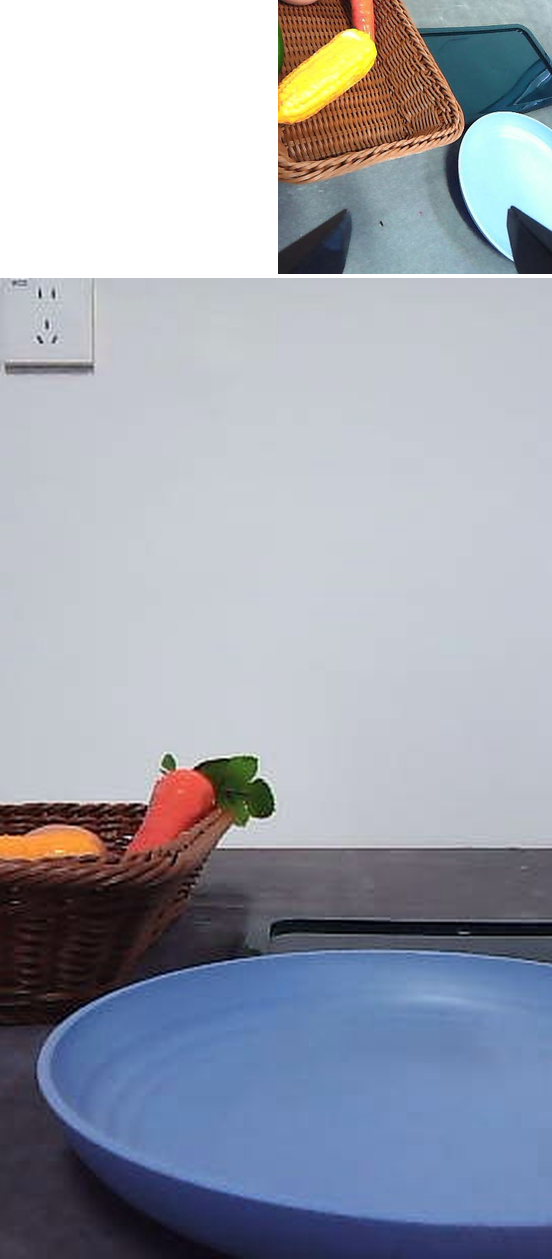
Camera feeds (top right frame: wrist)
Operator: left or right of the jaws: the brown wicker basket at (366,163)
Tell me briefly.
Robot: Left.
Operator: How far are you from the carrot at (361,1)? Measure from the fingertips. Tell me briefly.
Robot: Looks like 324 millimetres.
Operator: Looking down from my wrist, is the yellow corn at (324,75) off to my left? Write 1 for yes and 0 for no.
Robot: 1
